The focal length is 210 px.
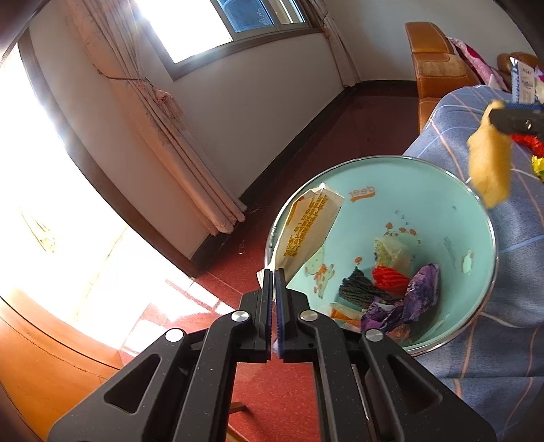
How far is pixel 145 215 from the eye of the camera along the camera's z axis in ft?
2.63

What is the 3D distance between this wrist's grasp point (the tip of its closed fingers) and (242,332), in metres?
0.06

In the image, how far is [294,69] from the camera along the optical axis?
1334mm

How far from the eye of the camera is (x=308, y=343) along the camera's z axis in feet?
0.22

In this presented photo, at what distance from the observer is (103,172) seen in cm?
61.7

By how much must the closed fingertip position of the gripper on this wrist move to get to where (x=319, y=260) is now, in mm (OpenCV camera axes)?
(69, 18, 166)

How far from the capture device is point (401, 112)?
145.6cm

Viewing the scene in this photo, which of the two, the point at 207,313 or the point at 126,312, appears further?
the point at 126,312

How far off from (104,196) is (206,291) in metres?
0.68

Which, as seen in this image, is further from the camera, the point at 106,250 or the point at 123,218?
the point at 106,250

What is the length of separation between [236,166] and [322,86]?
130.3 centimetres

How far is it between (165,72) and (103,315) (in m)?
1.90

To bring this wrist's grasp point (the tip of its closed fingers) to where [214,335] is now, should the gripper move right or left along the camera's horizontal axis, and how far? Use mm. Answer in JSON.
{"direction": "left", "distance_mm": 20}

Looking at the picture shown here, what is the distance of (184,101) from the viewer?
0.81 meters

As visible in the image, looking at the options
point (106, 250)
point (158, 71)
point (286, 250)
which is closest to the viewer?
point (286, 250)

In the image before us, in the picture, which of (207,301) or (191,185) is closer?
(191,185)

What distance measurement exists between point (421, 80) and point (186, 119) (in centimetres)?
121.9

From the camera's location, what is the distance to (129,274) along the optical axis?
146.2 centimetres

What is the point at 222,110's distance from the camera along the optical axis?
39.03 inches

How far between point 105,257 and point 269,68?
2.54 metres

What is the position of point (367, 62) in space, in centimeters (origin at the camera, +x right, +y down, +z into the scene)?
(111.0, -189.7, 173.0)

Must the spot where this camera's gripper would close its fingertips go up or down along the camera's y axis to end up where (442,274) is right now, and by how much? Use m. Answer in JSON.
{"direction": "down", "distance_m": 0.031}

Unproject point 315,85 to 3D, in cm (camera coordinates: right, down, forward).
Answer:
(39.2, -125.4, 158.2)

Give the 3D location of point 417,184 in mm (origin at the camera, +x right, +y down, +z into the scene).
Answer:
(177, -48, 210)

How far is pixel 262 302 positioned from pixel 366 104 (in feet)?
7.68

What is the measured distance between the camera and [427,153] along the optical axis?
9.03 inches

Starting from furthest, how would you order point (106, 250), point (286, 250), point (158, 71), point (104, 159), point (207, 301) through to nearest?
point (106, 250), point (207, 301), point (158, 71), point (104, 159), point (286, 250)
